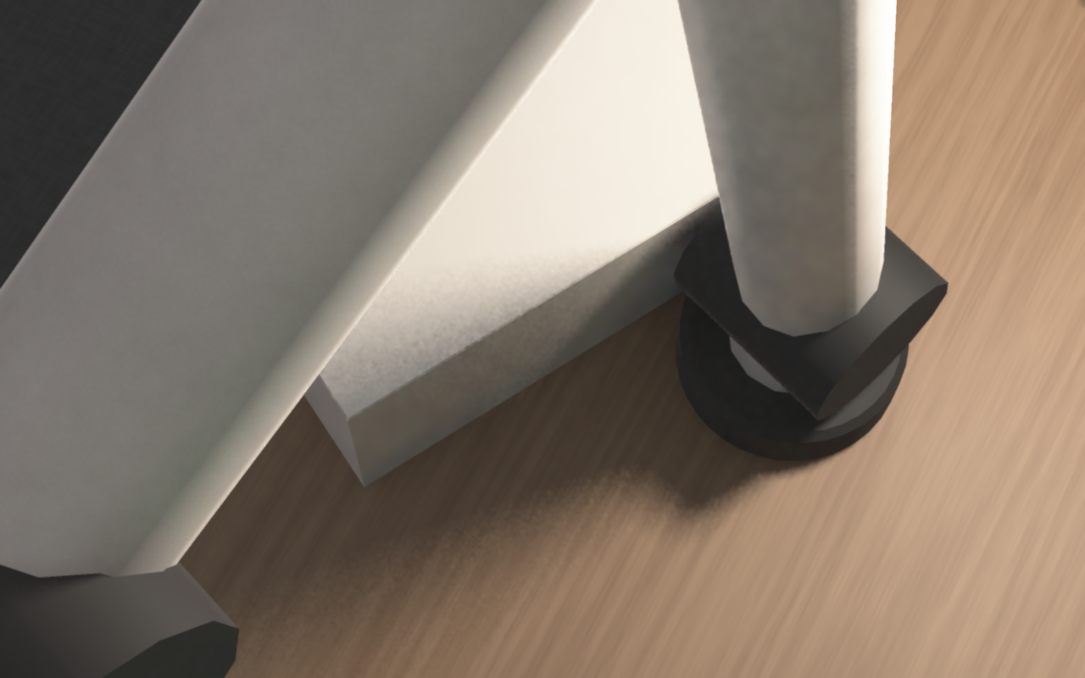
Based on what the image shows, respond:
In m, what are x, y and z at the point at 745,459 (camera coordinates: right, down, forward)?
(0.098, 0.058, 1.000)

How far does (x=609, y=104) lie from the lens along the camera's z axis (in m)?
0.963

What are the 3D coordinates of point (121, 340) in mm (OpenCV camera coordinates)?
(-83, 0, 407)

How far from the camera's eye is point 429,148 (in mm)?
403

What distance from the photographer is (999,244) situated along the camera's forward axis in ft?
3.422

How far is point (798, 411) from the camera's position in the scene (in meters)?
0.972

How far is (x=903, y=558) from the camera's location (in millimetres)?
982

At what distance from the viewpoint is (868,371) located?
36.69 inches

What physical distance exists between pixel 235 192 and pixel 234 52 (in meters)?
0.027

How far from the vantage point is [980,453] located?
100.2 cm

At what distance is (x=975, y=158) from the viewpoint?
106.1 centimetres

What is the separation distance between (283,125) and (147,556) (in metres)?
0.100

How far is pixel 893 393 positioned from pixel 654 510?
12.6cm

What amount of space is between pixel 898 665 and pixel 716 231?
225 millimetres

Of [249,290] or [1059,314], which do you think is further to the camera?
[1059,314]

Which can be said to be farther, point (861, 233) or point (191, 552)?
point (191, 552)

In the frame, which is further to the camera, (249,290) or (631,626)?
(631,626)

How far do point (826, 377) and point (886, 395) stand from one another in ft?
0.302

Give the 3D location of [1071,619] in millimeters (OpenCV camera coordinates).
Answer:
(248, 132, 972)

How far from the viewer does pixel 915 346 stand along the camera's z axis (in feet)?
3.355

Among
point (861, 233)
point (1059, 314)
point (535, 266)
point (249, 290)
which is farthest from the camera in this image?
point (1059, 314)

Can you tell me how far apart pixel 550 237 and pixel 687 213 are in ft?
0.208

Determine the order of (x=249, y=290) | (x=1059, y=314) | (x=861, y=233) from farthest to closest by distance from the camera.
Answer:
(x=1059, y=314) → (x=861, y=233) → (x=249, y=290)
